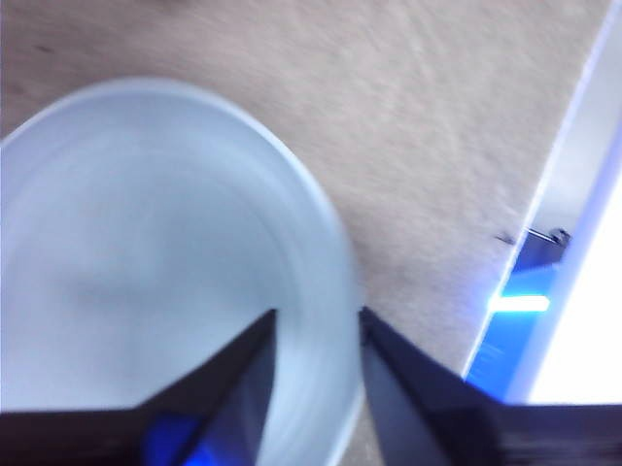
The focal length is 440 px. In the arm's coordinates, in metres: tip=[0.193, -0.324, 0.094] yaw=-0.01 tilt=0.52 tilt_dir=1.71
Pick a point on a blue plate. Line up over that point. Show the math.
Blue plate: pixel (147, 272)
Spot straight below the gripper: (336, 324)
Offset right in the picture ≈ -0.088 m
Offset up in the picture ≈ 0.024 m
Picture right, in the arm's axes = (cos(yaw), sin(yaw)) = (cos(-0.01), sin(-0.01)) = (1.000, -0.010)
Picture up, in the arm's axes = (-sin(yaw), cos(yaw)) = (0.010, 1.000)
Move = offset right · picture right + offset up · picture up = -0.088 · (1.000, -0.010) + 0.024 · (0.010, 1.000) = (-0.088, 0.025) m
Target = tip + move = (0.193, -0.324) + (-0.088, 0.025) = (0.105, -0.299) m
Length of the move = √((-0.088)² + 0.025²) = 0.091 m
Lined up before moving (within 0.02 m)? 0.091 ≥ 0.02, so no
